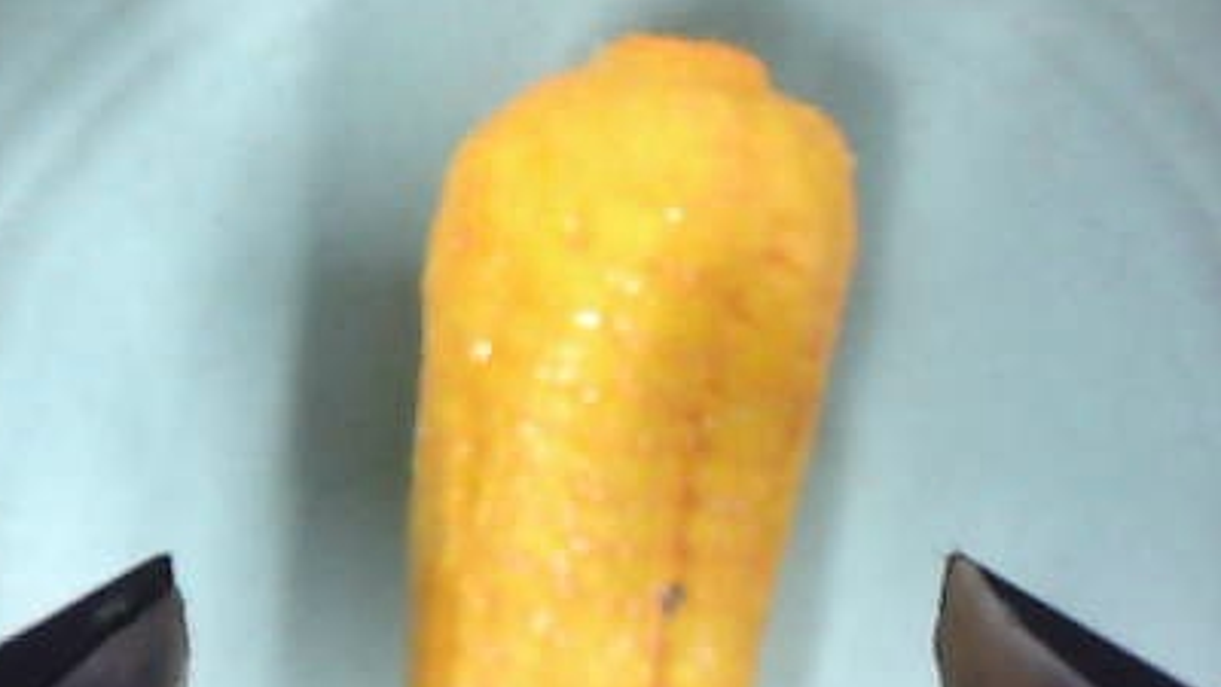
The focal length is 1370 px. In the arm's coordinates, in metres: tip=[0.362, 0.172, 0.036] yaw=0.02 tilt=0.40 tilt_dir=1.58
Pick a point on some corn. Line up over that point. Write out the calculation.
Corn: at (618, 517)
Spot straight below the gripper: (563, 591)
Gap right in the picture ≈ 0.004 m
Gap up in the picture ≈ 0.009 m
Picture right, in the arm's axes = (cos(yaw), sin(yaw)) = (cos(0.02), sin(0.02)) = (1.000, 0.020)
Picture up, in the arm's axes = (-sin(yaw), cos(yaw)) = (-0.020, 1.000)
Move = gap right · picture right + gap up · picture up = 0.004 · (1.000, 0.020) + 0.009 · (-0.020, 1.000) = (0.004, 0.009) m
Goal = tip + move = (0.362, 0.172) + (0.004, 0.009) = (0.366, 0.181) m
Length of the move = √(0.004² + 0.009²) = 0.010 m
Lined up already (within 0.02 m)? 0.010 < 0.02, so yes
